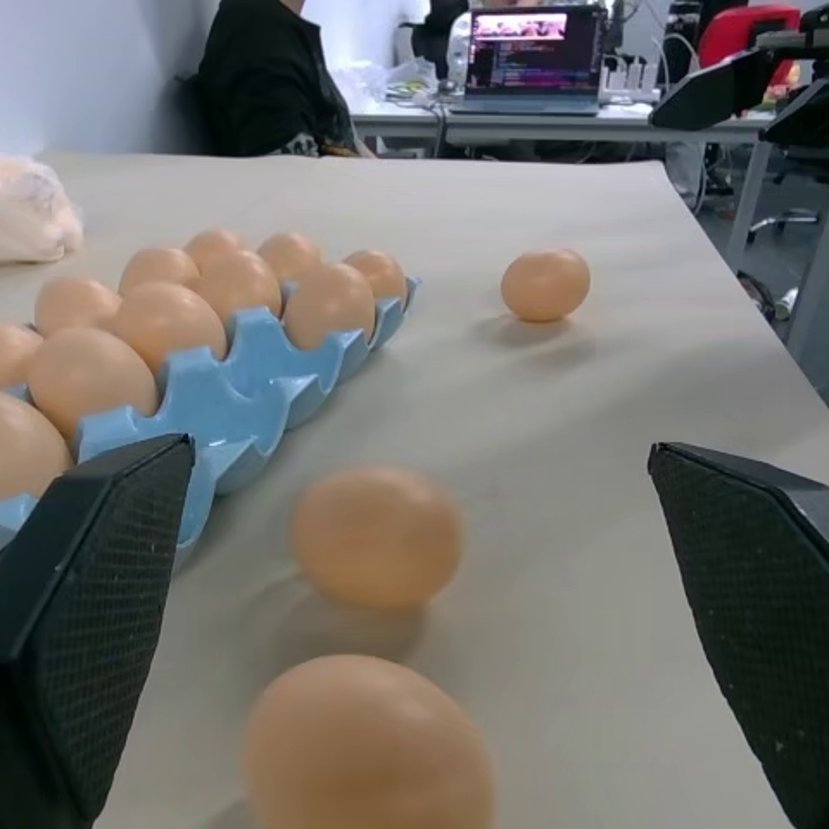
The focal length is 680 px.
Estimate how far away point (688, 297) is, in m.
0.41
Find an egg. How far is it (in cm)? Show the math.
Pixel: (358, 743)
Edges: (246, 741), (482, 741)
Apparent size = 482 − 246 = 236 px
Actual size ≈ 4.6 cm
Depth = focal length × actual size ÷ apparent size = 680 × 4.6 ÷ 236 = 13.3 cm
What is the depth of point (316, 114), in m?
1.19
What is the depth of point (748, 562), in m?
0.08
